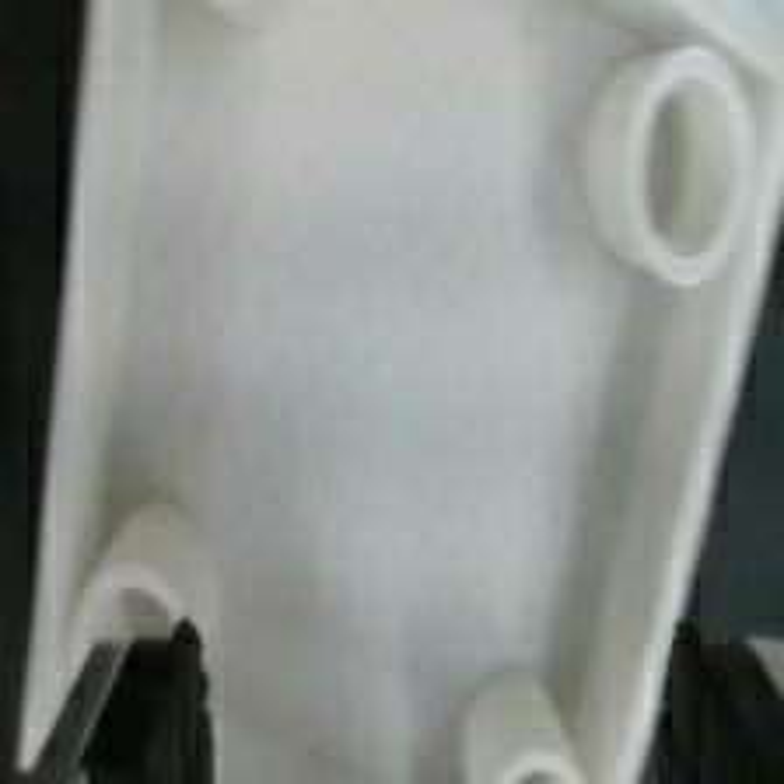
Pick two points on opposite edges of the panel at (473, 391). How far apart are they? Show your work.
Actual size ≈ 19.4 cm
Edge pixels: (59, 353), (728, 415)
Apparent size = √((728 − 59)² + (415 − 353)²) = 672 px
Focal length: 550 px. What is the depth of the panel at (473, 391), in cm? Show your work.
Distance = focal length × actual size / apparent size = 550 × 19.4 / 672 = 15.9 cm
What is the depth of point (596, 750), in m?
0.183
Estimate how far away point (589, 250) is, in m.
0.172
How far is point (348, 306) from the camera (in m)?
0.169
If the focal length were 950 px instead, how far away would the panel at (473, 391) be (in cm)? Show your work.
Distance = focal length × actual size / apparent size = 950 × 19.4 / 672 = 27.4 cm
